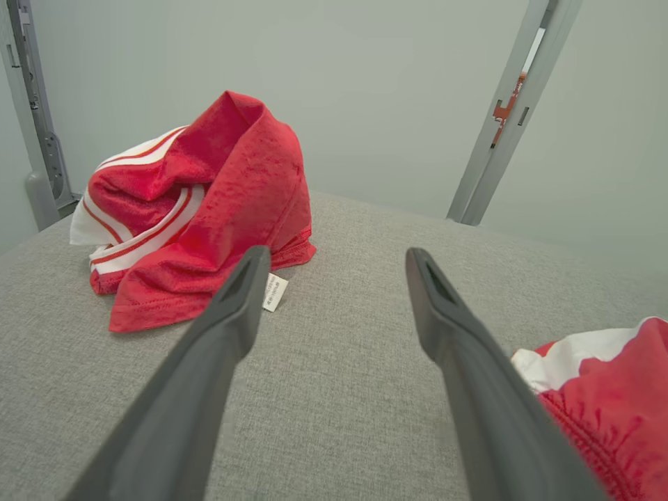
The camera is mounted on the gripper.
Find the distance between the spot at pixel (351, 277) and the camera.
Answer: Somewhere near 12.0 in.
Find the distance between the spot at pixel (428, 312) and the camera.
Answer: Somewhere near 3.3 in.
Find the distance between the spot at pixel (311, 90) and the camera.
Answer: Somewhere near 25.8 in.
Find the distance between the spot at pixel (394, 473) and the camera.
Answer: Somewhere near 7.3 in.
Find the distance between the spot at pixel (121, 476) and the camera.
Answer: Somewhere near 2.0 in.
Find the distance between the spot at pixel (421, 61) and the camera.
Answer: Somewhere near 23.9 in.
